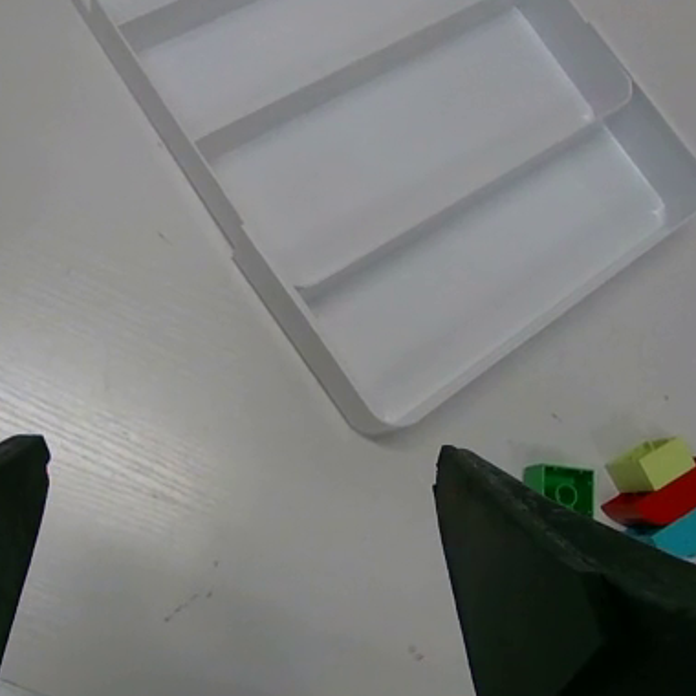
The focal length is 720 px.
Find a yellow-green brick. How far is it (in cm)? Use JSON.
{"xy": [658, 462], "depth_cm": 39.9}
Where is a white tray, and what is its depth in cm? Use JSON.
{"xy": [425, 160], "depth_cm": 44.2}
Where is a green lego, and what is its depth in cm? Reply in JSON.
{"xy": [568, 486], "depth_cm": 39.8}
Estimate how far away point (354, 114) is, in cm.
44.0
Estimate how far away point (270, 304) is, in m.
0.401
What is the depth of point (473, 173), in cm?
44.6
